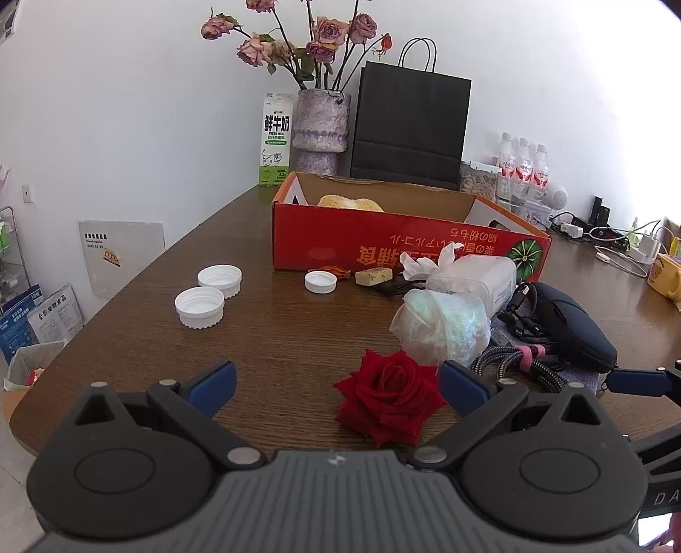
please estimate depth for pixel <158, 47>
=> That's 63.1 cm.
From where this photo was taken, how far away is pixel <154, 485>?
=> Approximately 4.4 cm.
For this image, determine the depth of pixel <87, 225>.
=> Depth: 89.4 cm.
I want the depth gap: how far behind pixel <236, 408> is pixel <565, 120>?
=> Something like 50.4 cm.
Quick one: pixel <409, 377> nearer the lens than pixel <313, 55>?
=> yes
How far is pixel <154, 485> to pixel <236, 408>?
=> Roughly 13.3 cm.
